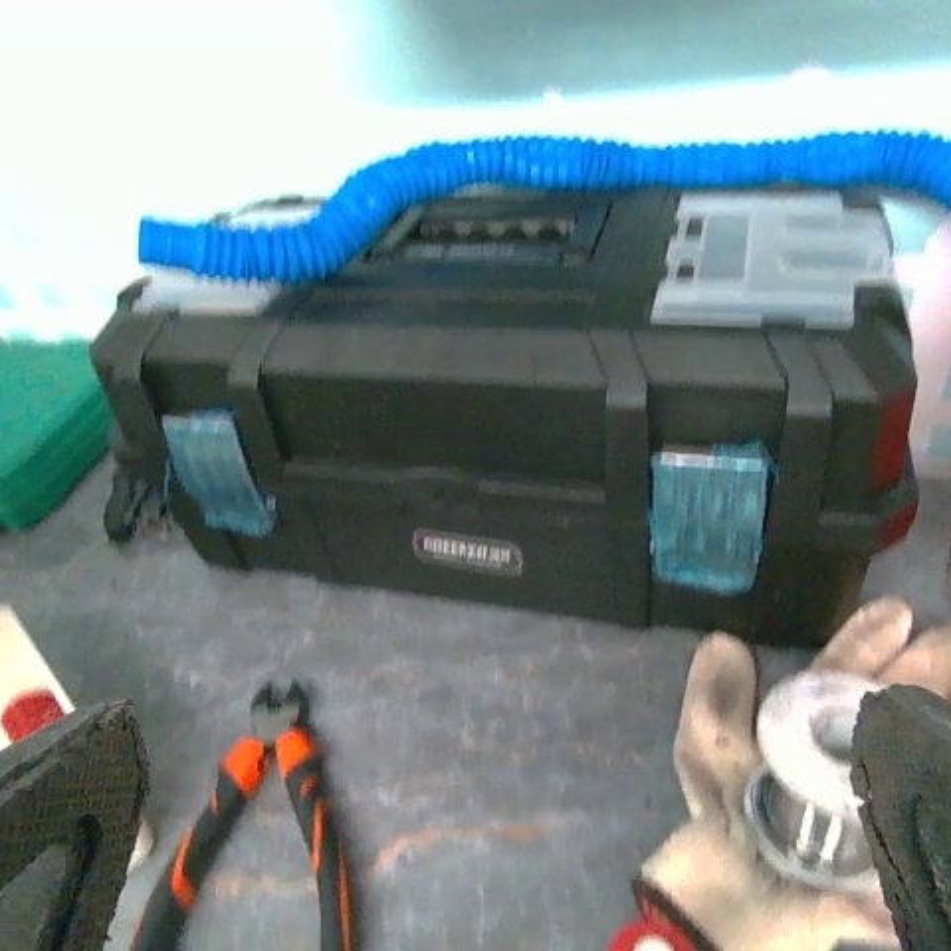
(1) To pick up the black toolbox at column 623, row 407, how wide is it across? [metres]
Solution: 0.231 m.
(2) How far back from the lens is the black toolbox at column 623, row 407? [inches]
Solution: 12.0 in.
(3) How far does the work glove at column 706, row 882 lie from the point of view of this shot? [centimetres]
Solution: 30.1 cm.
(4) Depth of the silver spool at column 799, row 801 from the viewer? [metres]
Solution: 0.296 m.
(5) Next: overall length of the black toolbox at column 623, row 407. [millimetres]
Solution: 373 mm.
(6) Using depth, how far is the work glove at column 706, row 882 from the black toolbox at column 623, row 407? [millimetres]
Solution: 191 mm.
